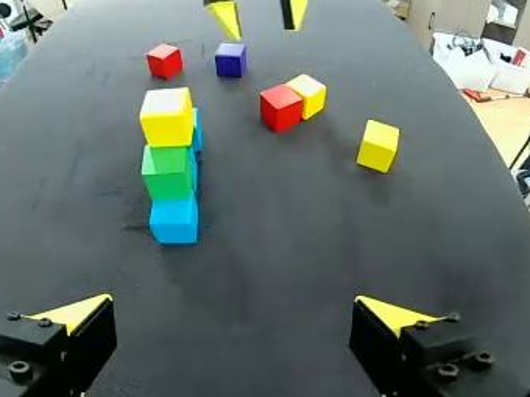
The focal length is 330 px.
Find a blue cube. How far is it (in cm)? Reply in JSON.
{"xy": [173, 217], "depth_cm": 22.8}
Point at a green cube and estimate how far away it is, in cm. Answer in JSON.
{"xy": [166, 167], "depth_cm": 22.0}
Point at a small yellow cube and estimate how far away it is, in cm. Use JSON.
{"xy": [307, 87], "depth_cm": 31.3}
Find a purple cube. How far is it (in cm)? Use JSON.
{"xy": [233, 56], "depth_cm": 35.7}
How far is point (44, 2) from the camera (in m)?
1.525
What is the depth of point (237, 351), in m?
0.198
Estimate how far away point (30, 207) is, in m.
0.278
